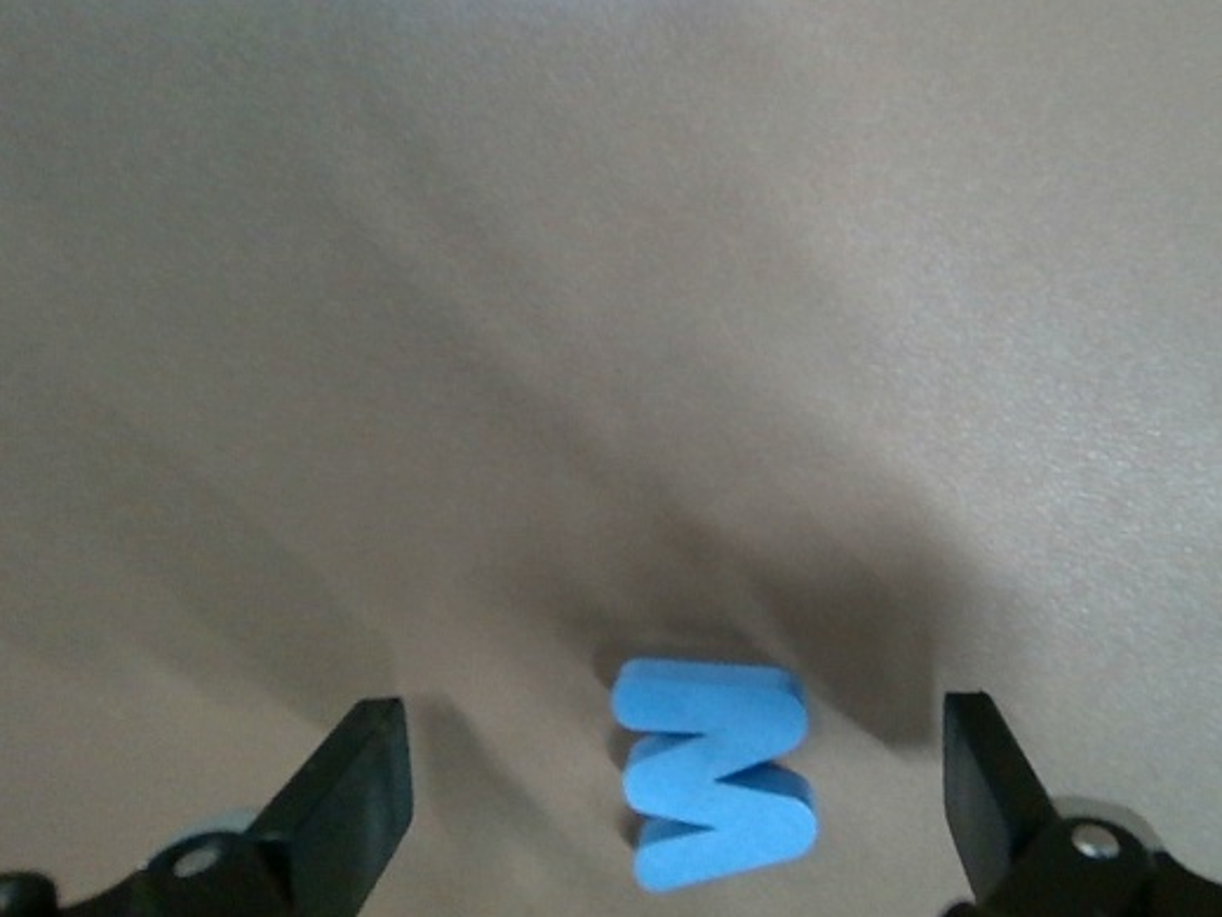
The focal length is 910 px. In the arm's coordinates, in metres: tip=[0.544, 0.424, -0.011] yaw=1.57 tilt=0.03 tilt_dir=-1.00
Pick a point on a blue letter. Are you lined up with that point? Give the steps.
Blue letter: at (724, 810)
Going straight down, the gripper lands at: (678, 708)
Offset right in the image ≈ 0.009 m
Offset up in the image ≈ -0.009 m
Image right, in the arm's axes = (cos(yaw), sin(yaw)) = (cos(1.57), sin(1.57)) = (0.001, 1.000)
Image up, in the arm's axes = (-sin(yaw), cos(yaw)) = (-1.000, 0.001)
Move = offset right × image right + offset up × image up = 0.009 × (0.001, 1.000) + (-0.009) × (-1.000, 0.001) = (0.009, 0.009) m
Target = tip + move = (0.544, 0.424) + (0.009, 0.009) = (0.553, 0.433) m
Distance to move = √(0.009² + 0.009²) = 0.013 m
Lined up (within 0.02 m)? 0.013 < 0.02, so yes
